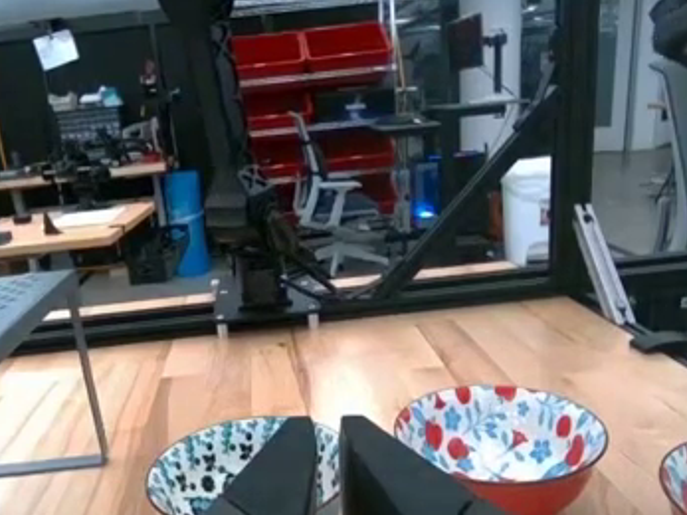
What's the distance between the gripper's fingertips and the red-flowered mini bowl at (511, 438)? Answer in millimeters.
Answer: 352 millimetres
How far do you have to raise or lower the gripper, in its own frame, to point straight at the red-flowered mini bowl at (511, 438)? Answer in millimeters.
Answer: down 152 millimetres
